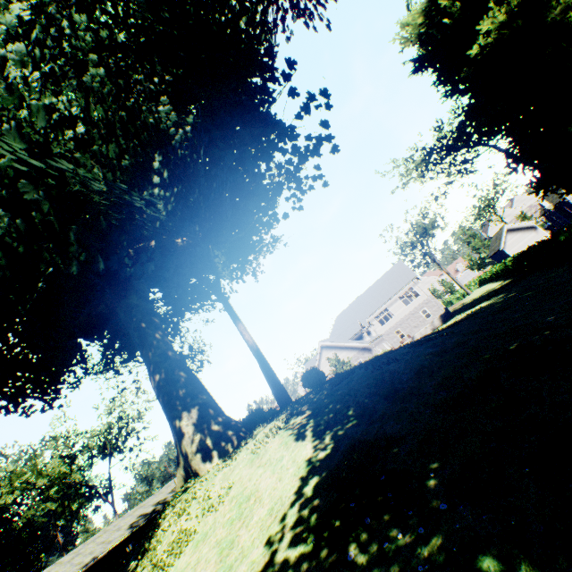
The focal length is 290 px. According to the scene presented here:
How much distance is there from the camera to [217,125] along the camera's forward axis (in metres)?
15.8

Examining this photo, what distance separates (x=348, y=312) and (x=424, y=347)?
42.2m

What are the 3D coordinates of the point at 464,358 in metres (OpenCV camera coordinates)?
(5.11, 2.09, 8.20)

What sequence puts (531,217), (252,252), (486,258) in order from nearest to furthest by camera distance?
(252,252)
(531,217)
(486,258)

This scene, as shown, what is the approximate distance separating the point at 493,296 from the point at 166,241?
3014 centimetres

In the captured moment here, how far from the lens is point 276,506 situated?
6656mm

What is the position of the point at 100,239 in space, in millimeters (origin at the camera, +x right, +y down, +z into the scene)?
(-11297, -2858, 17422)

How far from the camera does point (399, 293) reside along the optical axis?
45500mm

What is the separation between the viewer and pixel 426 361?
9.52m

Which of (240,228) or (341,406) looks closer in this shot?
(341,406)

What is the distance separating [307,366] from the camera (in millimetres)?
43656

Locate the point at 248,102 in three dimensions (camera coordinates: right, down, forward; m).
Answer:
(-1.52, -7.37, 11.47)

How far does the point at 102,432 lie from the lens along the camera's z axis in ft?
155

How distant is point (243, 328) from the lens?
744 inches

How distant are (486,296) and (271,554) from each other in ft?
124

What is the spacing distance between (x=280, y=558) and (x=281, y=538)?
522 mm

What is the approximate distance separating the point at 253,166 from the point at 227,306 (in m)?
9.64

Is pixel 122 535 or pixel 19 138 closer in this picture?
pixel 19 138

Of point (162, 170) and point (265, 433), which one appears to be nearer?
point (162, 170)

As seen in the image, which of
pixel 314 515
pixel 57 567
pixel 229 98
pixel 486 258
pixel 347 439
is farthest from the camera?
pixel 486 258

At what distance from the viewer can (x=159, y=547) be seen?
902 centimetres

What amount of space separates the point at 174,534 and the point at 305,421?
5.28m

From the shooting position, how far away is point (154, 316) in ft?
51.1
